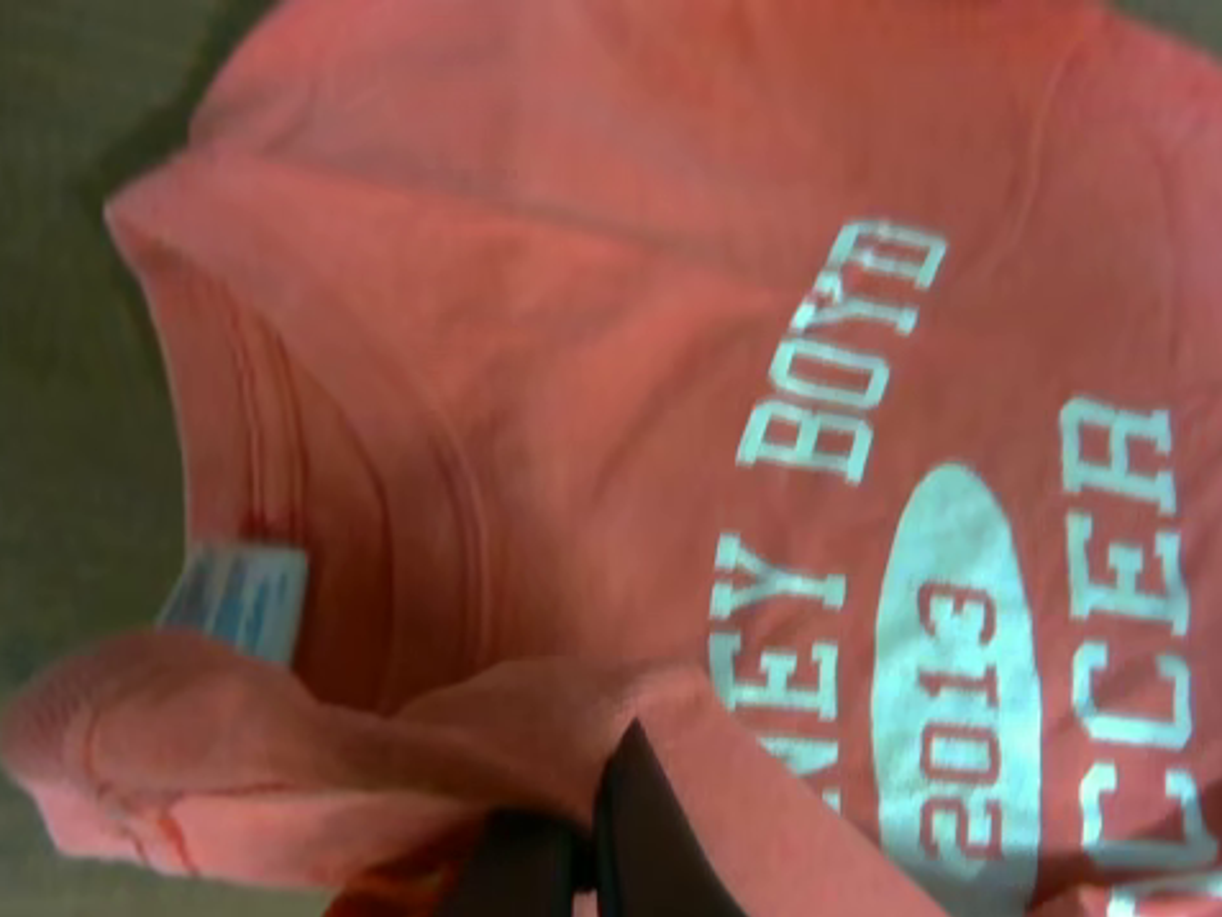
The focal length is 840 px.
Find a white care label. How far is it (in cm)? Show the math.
Location: (242, 585)
Endpoints: (184, 573), (301, 611)
Size in the image = √((301 − 184)² + (611 − 573)²) = 123 px
Physical size ≈ 2.5 cm
Depth = focal length × physical size / size in the image = 840 × 2.5 / 123 = 17.1 cm
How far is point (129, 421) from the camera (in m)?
0.18
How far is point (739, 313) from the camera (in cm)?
24.0
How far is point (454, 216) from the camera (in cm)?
21.3
